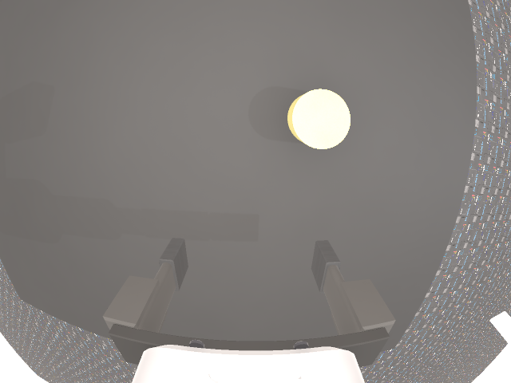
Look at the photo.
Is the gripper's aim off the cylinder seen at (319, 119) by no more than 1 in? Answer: No.
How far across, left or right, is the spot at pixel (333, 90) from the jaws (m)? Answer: Right by 0.058 m.
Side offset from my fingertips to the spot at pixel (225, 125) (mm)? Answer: Left by 16 mm.
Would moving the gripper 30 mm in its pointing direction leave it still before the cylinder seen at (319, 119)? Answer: No.
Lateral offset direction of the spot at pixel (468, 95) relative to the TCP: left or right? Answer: Right.
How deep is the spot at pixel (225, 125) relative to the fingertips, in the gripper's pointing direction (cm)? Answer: Approximately 4.0 cm.
